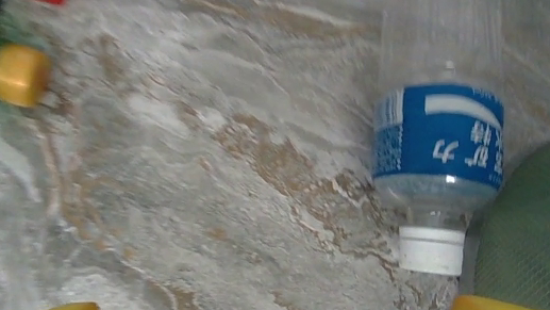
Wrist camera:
Which is smaller in the real world: the blue-labelled bottle at (438,113) or the cap at (430,249)? The cap
If the blue-labelled bottle at (438,113) marks the destination, how far should the cap at (430,249) travel left/right, up/down and forward/back as the camera sees it? Right: 2 mm; up: 64 mm; back: 6 mm
